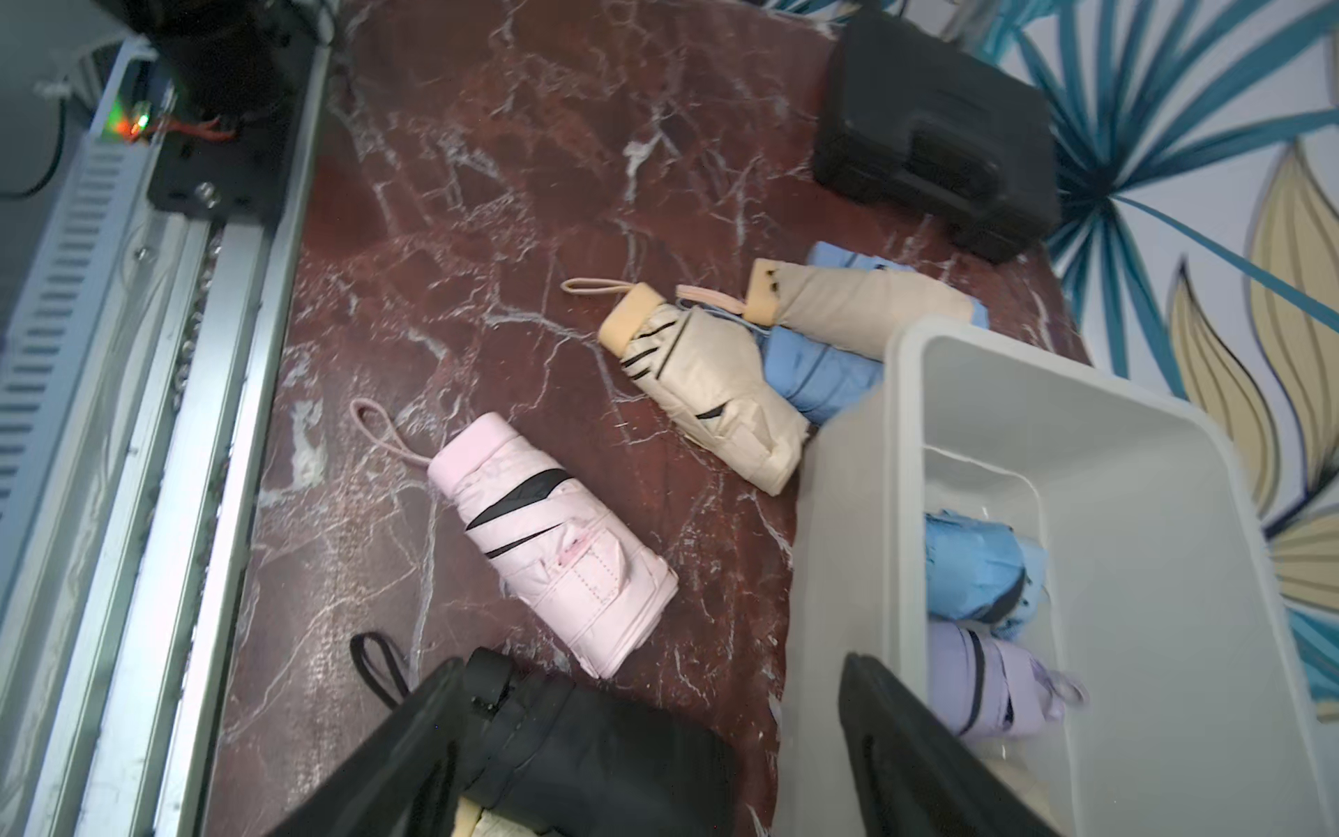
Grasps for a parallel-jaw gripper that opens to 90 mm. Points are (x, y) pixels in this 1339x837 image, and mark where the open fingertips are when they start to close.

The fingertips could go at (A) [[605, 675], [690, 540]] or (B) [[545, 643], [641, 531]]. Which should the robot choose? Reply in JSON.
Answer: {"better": "B", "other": "off_balance"}

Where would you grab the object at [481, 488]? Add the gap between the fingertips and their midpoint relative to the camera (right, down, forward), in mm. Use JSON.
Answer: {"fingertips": [[492, 596], [598, 481]], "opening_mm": 88, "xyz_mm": [-68, 71, 290]}

